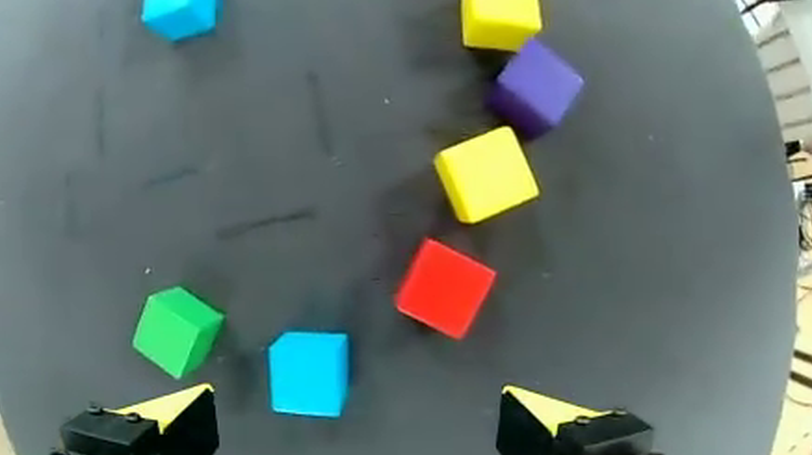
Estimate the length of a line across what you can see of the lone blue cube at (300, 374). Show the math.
True span ≈ 3.4 cm
Edge pixels: (268, 374), (348, 374)
Apparent span = 348 − 268 = 80 px
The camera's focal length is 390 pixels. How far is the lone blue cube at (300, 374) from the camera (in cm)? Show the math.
Depth = focal length × true span / apparent span = 390 × 3.4 / 80 = 16.6 cm
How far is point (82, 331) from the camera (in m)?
0.199
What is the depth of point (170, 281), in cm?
19.0
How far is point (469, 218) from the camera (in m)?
0.145
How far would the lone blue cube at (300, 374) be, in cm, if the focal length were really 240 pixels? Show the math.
Depth = focal length × true span / apparent span = 240 × 3.4 / 80 = 10.2 cm
